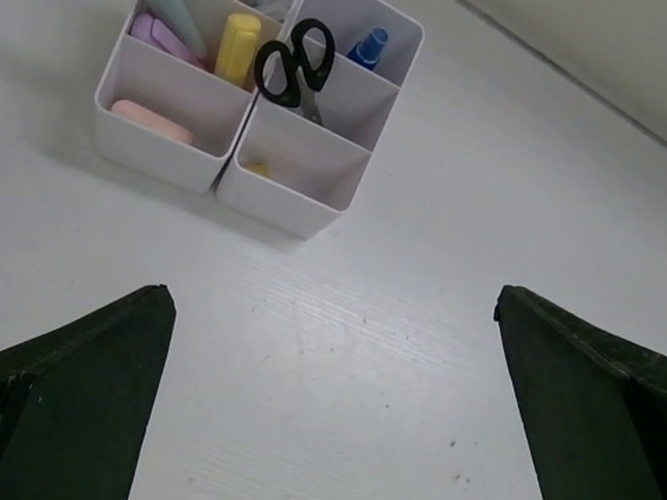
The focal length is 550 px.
Operator: From the camera, how far is the point at <361, 124>?
Robot: approx. 46.1 centimeters
Operator: Let me know the depth of the point at <552, 178>.
Robot: approx. 62.3 centimeters
Operator: Compute the depth of the point at <242, 405> in camera coordinates.
Robot: approx. 40.9 centimeters
Operator: For my depth test, please say which of the point at <369, 174> and the point at <309, 68> is the farther object.
Robot: the point at <369, 174>
Operator: I'd like the distance from the camera to the point at <230, 259>.
Robot: approx. 43.9 centimeters
Operator: the camera and the point at <300, 137> less than 30 centimeters apart?
Robot: no
